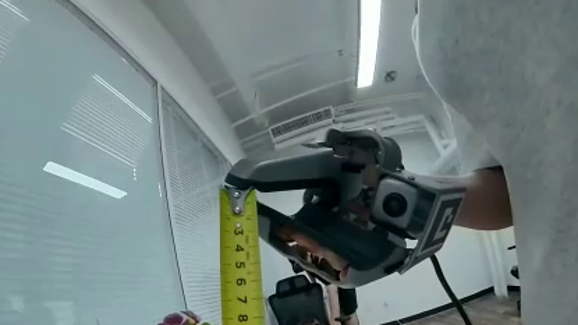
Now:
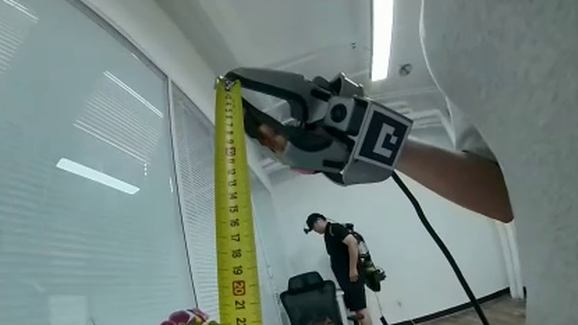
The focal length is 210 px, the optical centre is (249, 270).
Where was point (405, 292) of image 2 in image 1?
[392, 293]
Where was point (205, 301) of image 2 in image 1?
[195, 305]
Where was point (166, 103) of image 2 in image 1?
[155, 108]
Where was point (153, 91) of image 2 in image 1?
[143, 95]
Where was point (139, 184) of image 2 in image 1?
[127, 189]
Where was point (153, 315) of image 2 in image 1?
[143, 319]
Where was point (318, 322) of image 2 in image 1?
[306, 324]
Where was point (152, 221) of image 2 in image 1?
[140, 225]
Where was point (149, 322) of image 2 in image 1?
out of view
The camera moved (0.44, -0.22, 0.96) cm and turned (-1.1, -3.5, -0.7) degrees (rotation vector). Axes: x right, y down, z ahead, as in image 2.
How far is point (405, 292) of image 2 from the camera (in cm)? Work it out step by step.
Match in image 1: (392, 293)
Lens distortion: too large to triangulate
Depth ≈ 246.8 cm
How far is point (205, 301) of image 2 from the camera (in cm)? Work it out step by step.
Match in image 1: (195, 305)
Lens distortion: small
Corrected for the turn = (195, 305) rotated by (1.1, 3.5, 0.7) degrees = (208, 300)
Disparity in x = 208 - 205 = 3 px, too small to triangulate
Depth ≈ 87.0 cm
